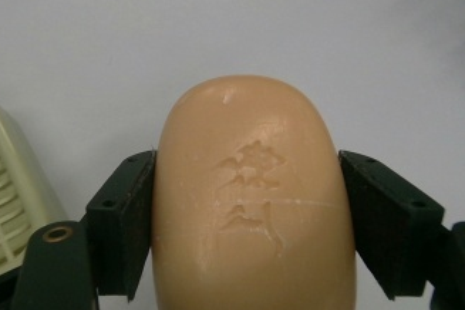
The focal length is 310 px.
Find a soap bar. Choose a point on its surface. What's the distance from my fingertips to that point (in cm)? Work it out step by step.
Where the fingertips would meet: at (241, 175), depth ~ 11.4 cm
Soap bar: at (253, 246), depth ~ 7.1 cm
Ahead = object depth - fingertip depth = 7.1 - 11.4 = -4.3 cm
Right of the fingertips ~ -0.1 cm
Down from the fingertips ~ 1.4 cm
Straight-line distance = sqrt(ahead**2 + right**2 + down**2) = sqrt((-4.3)**2 + (-0.1)**2 + 1.4**2) = 4.5 cm
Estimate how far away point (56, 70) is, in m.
0.219
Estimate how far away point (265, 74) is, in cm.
22.8
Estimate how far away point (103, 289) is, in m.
0.070
